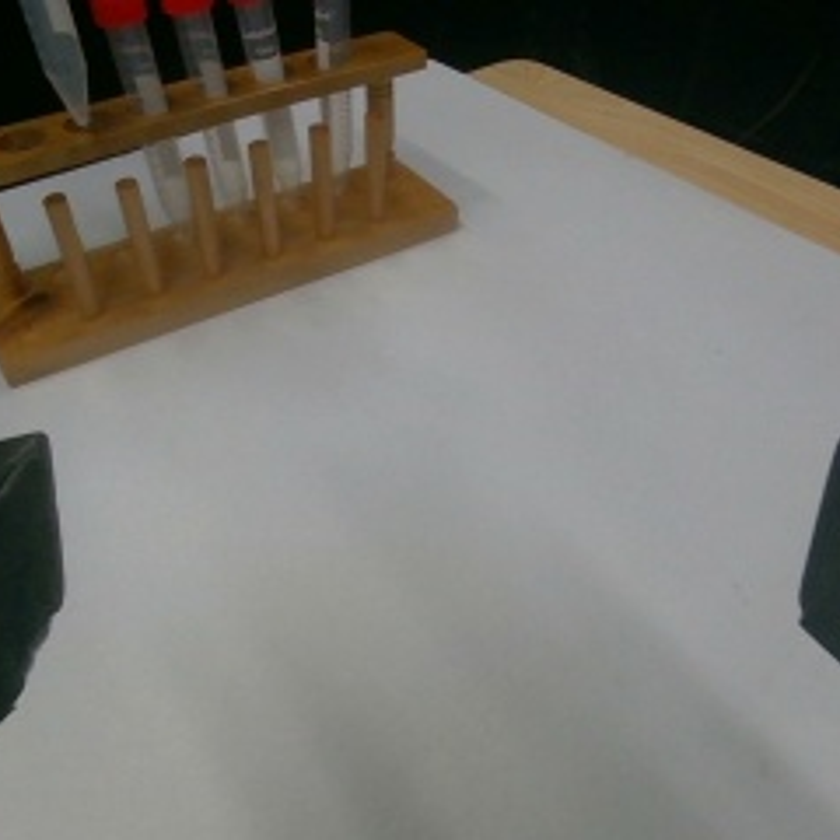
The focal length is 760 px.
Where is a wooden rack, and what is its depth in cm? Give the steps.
Location: (124, 288)
Opposite edges: (169, 115), (233, 307)
Span in pixels = √((233 − 169)² + (307 − 115)²) = 202 px
Physical span ≈ 9.0 cm
Depth = focal length × physical span / span in pixels = 760 × 9.0 / 202 = 33.9 cm
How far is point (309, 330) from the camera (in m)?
0.358
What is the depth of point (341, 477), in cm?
29.4
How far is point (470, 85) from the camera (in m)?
0.547
